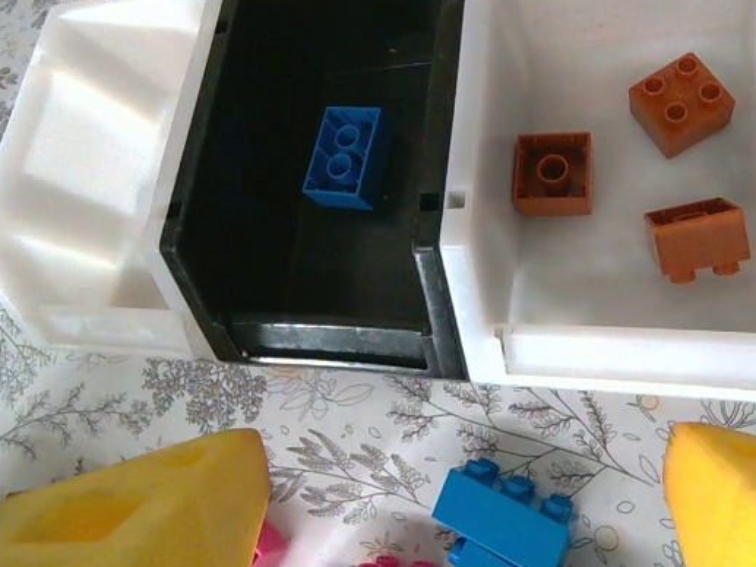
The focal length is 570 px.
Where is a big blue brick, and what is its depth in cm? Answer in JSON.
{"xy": [524, 526], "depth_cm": 20.0}
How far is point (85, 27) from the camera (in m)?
0.306
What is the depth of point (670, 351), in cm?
19.2
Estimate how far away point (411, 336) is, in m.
0.223
